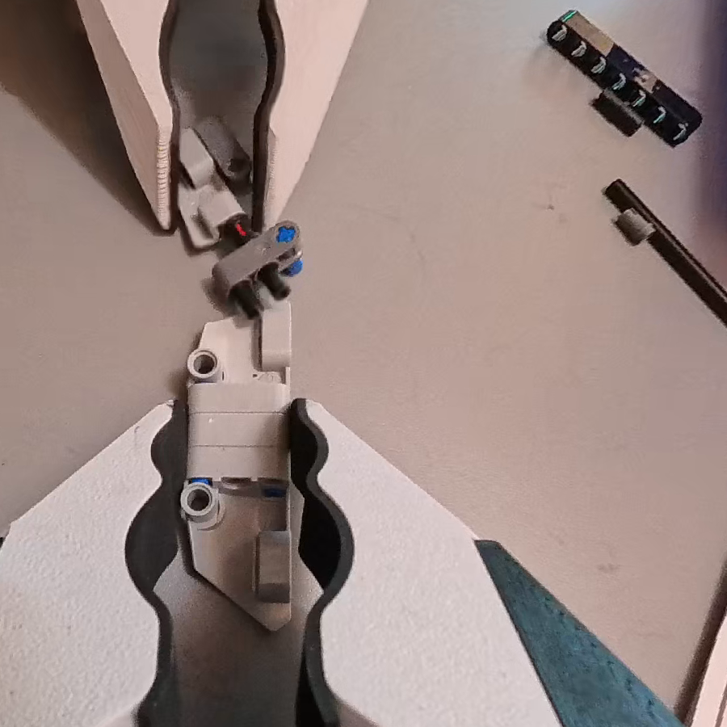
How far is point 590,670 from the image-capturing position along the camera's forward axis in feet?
0.249

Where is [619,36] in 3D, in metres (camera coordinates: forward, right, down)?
(0.256, 0.078, -0.102)

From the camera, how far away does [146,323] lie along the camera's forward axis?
16.0cm

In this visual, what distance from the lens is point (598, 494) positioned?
17.7 centimetres

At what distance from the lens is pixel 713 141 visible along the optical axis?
0.246 m

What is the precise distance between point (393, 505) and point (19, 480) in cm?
8.8

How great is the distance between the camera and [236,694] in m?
0.128

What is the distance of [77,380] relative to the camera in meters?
0.148

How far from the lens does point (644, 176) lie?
231mm

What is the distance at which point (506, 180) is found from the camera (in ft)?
0.704

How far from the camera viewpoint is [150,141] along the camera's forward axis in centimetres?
15.7

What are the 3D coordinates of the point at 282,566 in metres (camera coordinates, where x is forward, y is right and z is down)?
(0.136, -0.019, 0.045)

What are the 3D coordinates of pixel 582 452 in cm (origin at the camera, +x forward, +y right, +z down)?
(18.1, 5.4, 2.6)
